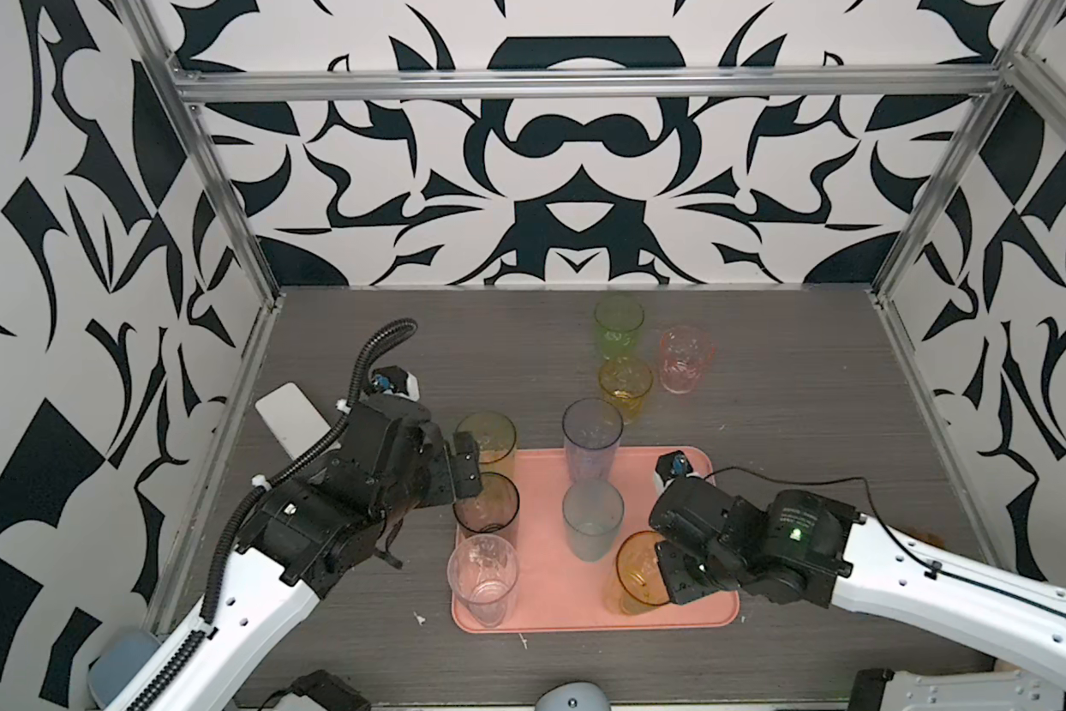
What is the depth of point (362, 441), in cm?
53.6
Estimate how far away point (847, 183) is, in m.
1.12
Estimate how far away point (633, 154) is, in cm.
107.7
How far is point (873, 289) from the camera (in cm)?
128.6
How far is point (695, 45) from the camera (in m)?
0.94
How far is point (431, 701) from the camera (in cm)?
79.0
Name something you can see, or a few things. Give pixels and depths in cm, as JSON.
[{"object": "clear tall glass", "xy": [483, 568], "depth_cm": 82.8}, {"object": "green short glass", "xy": [619, 317], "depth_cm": 107.7}]
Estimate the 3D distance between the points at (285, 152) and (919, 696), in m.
1.11
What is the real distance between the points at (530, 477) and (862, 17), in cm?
81.0
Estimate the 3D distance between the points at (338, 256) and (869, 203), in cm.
97.3
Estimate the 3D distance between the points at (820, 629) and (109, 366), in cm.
98.8
